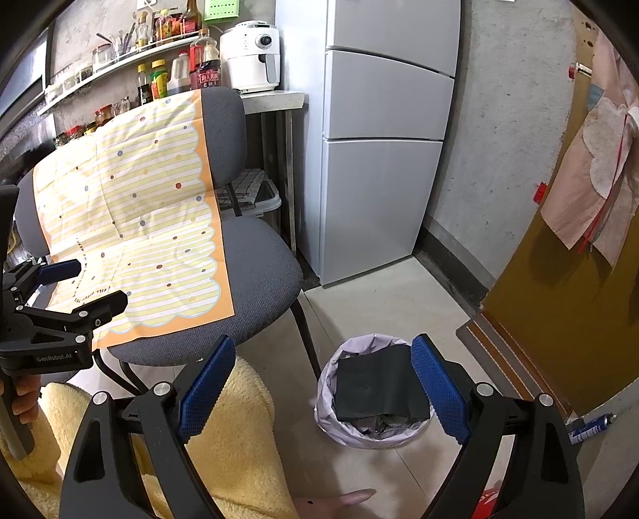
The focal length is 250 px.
Compute the depth of the white fridge at column 383, row 132 in camera coordinates.
About 25.6 in.

Can you estimate how far the white fridge at column 383, row 132 is from the flat black sheet at column 379, row 385?
About 27.1 in.

depth from camera for the flat black sheet at column 379, row 385
About 17.6 in.

What is the true 3D distance from point column 478, row 94 to point column 495, row 385?
About 43.8 in.

Find the distance between point column 274, row 250 and the camera.
About 19.2 in.

Which of point column 276, row 107 and point column 133, row 146 is at the greater distance from the camera?
Point column 276, row 107.

Which is closer: point column 198, row 329, point column 495, row 385?
Point column 198, row 329.

